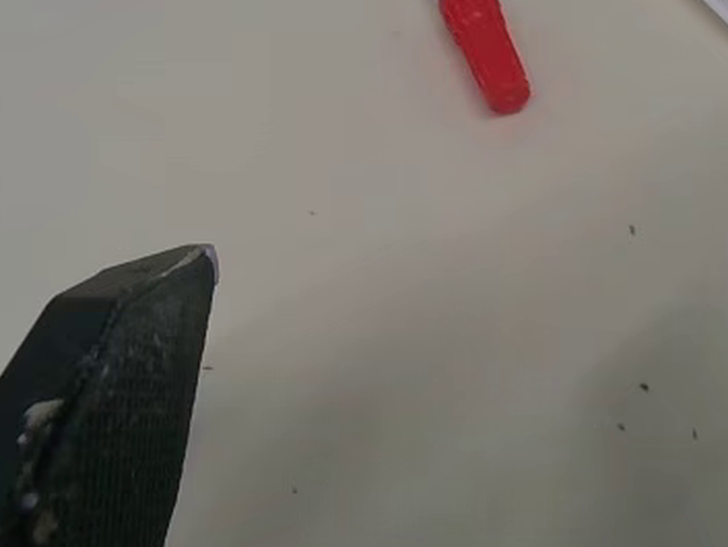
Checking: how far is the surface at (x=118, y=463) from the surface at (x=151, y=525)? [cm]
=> 1.1 centimeters.
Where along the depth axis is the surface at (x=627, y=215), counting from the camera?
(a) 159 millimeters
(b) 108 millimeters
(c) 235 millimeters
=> (a)
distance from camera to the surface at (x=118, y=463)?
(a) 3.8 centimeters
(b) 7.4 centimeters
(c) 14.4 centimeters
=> (b)
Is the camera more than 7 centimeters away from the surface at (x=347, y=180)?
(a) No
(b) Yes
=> (b)
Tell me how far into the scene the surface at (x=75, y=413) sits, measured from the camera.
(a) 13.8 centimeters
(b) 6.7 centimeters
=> (b)
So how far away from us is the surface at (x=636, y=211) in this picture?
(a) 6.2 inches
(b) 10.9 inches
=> (a)
